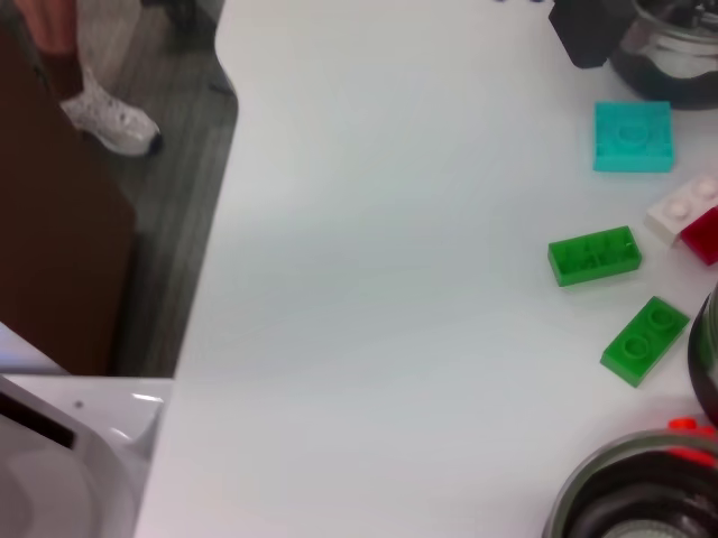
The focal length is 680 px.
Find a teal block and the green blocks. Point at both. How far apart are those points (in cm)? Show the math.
Teal block: pixel (635, 135), depth ≈ 29.3 cm
Green blocks: pixel (595, 257), depth ≈ 27.0 cm
Offset in the image plane ≈ 5.8 cm
Depth offset = 29.3 - 27.0 = 2.3 cm
Total distance = √(offset in the image plane² + depth offset²) = √(5.8² + 2.3²) = 6.2 cm
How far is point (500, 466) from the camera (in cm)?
24.5
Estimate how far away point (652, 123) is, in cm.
29.5
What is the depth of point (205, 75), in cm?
138.8
